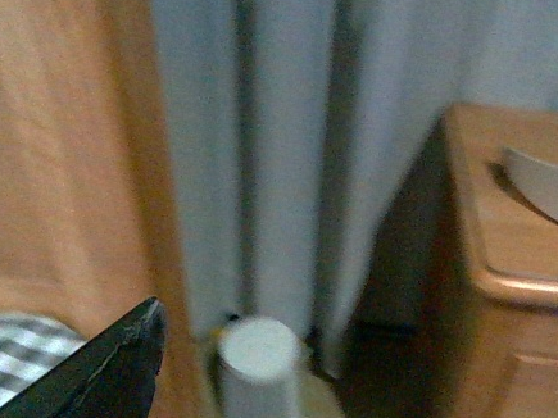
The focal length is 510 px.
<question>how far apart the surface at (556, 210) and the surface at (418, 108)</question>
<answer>31 cm</answer>
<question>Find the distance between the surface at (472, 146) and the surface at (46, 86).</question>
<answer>48 cm</answer>
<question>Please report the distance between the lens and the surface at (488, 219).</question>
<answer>47 cm</answer>
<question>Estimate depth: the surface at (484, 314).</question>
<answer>41 cm</answer>
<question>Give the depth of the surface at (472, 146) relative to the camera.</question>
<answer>60 cm</answer>
